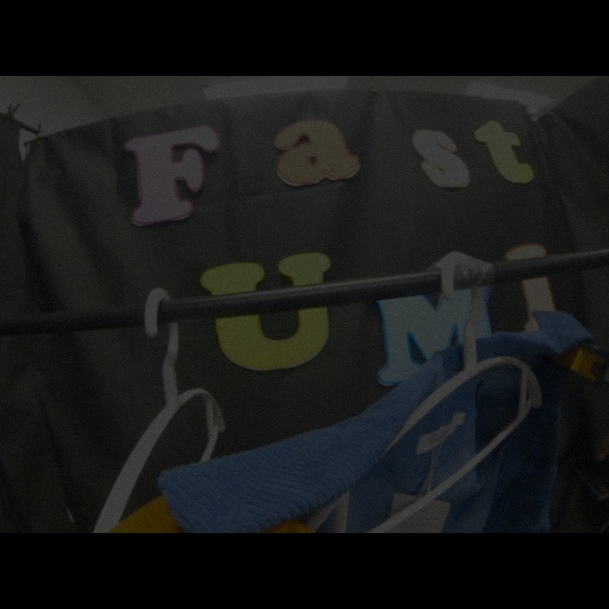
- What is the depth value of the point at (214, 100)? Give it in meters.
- ~0.993 m.
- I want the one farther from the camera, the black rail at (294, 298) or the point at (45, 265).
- The point at (45, 265).
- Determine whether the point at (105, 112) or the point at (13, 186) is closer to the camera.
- The point at (13, 186).
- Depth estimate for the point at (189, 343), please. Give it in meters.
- ~0.881 m.
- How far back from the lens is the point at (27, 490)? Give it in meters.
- ~0.552 m.
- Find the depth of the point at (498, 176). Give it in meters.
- ~1.062 m.
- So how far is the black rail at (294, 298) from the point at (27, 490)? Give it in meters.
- ~0.835 m.
